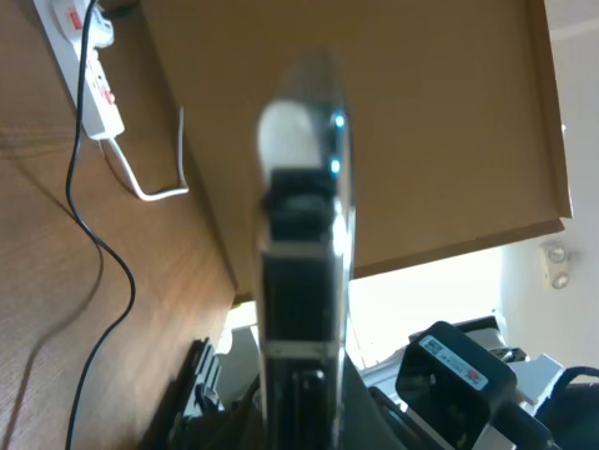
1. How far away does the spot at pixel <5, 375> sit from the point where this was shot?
29.3 centimetres
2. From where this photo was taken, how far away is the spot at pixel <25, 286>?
33.3 centimetres
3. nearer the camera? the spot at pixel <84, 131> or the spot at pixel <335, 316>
the spot at pixel <335, 316>
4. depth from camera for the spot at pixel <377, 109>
85.4 centimetres
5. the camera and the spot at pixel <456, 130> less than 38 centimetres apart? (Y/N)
N
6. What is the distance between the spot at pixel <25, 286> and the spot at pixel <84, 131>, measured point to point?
22.3 centimetres
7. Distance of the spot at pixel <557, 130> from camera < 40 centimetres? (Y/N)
N
